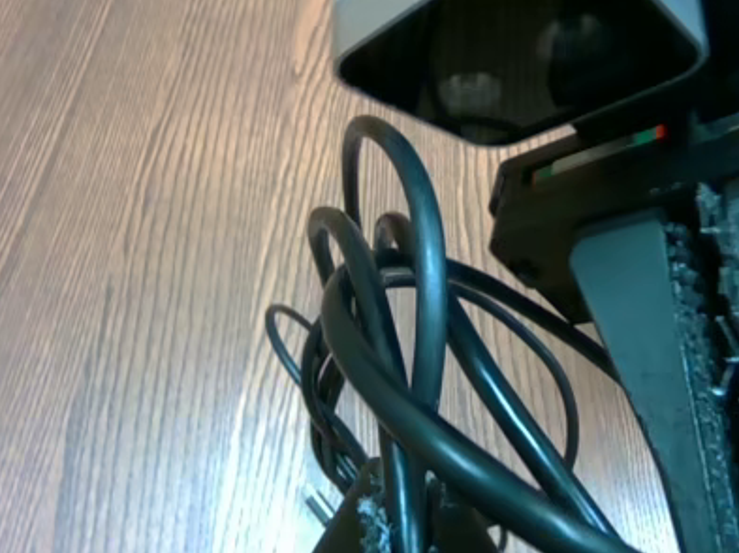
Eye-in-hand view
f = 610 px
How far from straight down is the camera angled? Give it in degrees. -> 29
